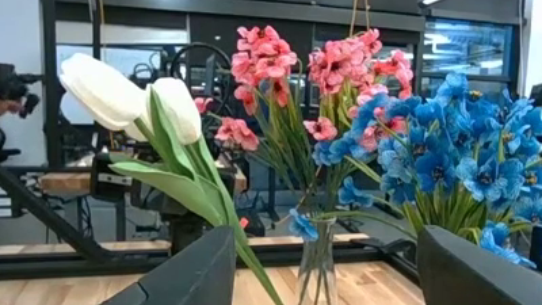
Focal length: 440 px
To set a cup down as far from the white flower at 182,115 as possible, which side of the image should it go on, left or right? -> right
After a horizontal flip of the picture, which one should I tell a viewer is the rightmost, the white flower at 182,115 or the blue blossom at 302,229? -> the white flower
Does `assert z(the white flower at 182,115) >= z(the blue blossom at 302,229)` pass, with z the distance along the camera's optical axis? -> no
